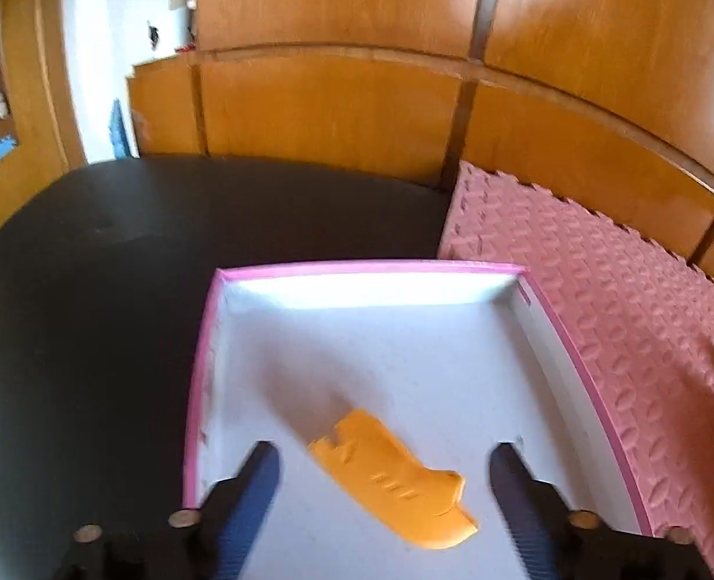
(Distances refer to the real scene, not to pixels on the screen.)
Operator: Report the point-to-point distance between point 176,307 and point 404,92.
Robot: 0.341 m
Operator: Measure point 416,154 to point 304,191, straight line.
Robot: 0.149 m
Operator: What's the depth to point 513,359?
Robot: 0.193 m
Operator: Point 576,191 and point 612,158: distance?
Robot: 0.067 m
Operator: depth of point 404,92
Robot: 0.384 m
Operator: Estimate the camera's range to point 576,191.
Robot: 0.379 m
